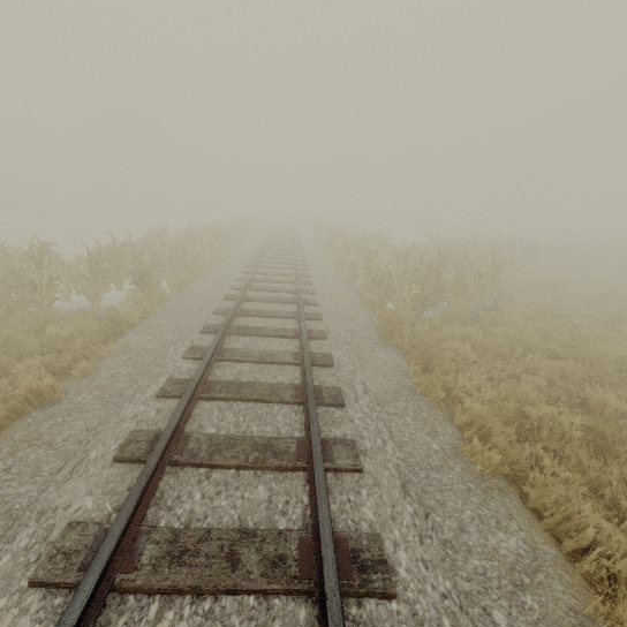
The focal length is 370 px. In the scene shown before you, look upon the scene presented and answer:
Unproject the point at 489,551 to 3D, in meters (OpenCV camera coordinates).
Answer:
(1.49, 2.02, 3.29)

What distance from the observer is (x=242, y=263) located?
15.0 meters

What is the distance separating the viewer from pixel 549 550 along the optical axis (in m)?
3.56

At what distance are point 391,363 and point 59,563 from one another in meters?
5.45

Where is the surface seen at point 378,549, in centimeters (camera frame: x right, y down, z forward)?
(50, 182, 295)

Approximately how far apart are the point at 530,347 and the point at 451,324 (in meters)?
2.08

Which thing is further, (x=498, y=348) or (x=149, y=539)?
(x=498, y=348)

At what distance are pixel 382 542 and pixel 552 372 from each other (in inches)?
238

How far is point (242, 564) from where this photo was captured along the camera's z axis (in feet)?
8.90

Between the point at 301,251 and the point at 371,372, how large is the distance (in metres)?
13.5

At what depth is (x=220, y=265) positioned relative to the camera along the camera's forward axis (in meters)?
14.9

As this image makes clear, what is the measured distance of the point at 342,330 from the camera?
8.26 metres

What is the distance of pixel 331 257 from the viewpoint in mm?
18097

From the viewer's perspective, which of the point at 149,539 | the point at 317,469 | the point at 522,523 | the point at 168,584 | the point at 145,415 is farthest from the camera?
the point at 145,415

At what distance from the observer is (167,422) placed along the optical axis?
4.31 m

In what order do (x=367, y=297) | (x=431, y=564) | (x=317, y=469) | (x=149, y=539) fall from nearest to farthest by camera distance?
1. (x=149, y=539)
2. (x=431, y=564)
3. (x=317, y=469)
4. (x=367, y=297)

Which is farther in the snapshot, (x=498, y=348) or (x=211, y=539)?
(x=498, y=348)

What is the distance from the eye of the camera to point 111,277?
37.7ft

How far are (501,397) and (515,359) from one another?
2.71m

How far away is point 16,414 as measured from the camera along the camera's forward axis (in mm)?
4755

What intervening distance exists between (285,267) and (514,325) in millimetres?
7960

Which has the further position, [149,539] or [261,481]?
[261,481]
